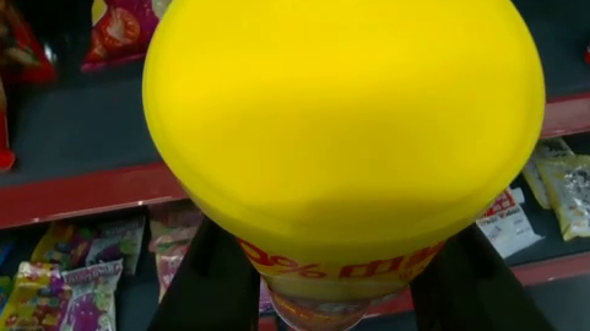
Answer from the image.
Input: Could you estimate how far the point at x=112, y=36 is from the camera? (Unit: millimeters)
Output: ~463 millimeters
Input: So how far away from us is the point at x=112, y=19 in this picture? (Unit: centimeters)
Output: ~45.8 centimeters
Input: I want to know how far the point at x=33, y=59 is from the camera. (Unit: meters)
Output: ~0.481 meters
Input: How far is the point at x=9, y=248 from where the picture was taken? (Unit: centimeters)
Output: ~79.6 centimeters
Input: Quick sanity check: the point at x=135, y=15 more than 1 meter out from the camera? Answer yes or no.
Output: No
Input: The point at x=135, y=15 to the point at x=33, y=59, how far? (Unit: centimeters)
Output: ~14.1 centimeters
